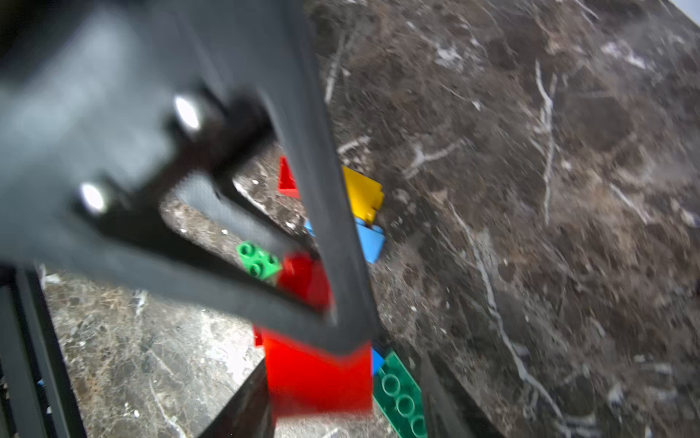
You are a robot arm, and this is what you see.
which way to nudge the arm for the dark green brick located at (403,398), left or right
right
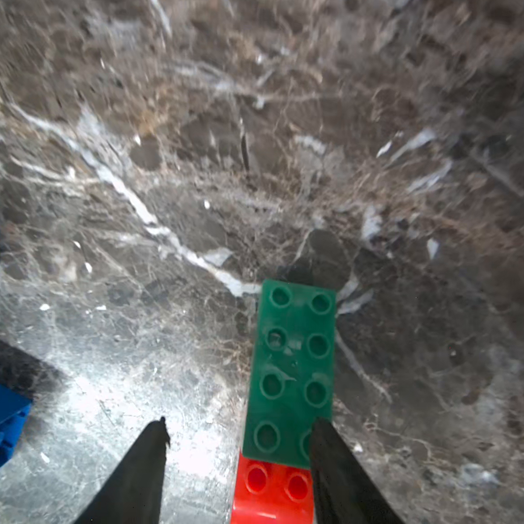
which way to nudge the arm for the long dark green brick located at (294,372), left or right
right
